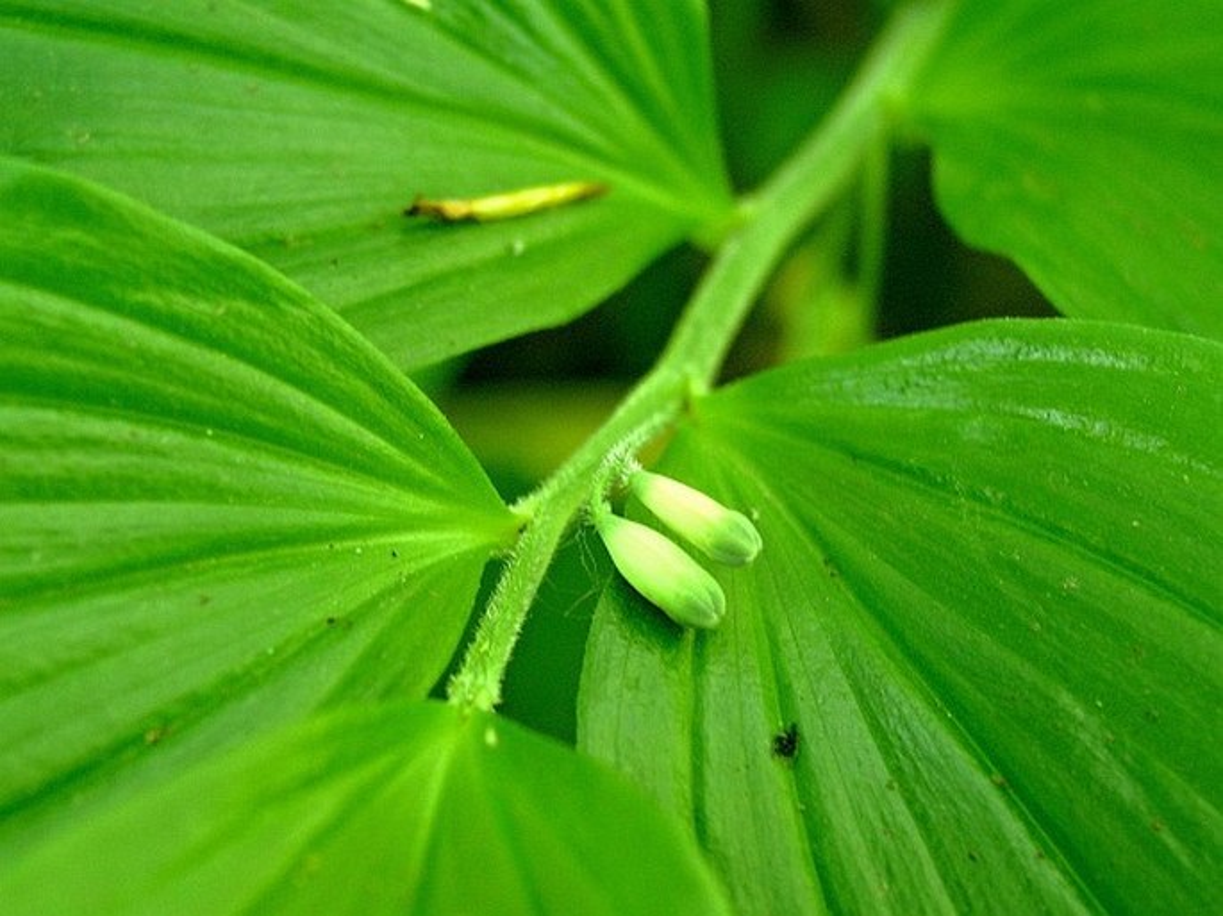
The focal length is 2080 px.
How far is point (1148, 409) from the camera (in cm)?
13.8
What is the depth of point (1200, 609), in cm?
13.1
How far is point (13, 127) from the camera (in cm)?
14.6
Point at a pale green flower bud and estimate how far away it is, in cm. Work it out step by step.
Pixel: (663, 572)
Edges: (599, 516), (720, 622)
Span in pixels = √((720 - 599)² + (622 - 516)²) = 161 px
Physical span ≈ 1.1 cm
Depth = focal length · physical span / span in pixels = 2080 · 1.1 / 161 = 14.2 cm
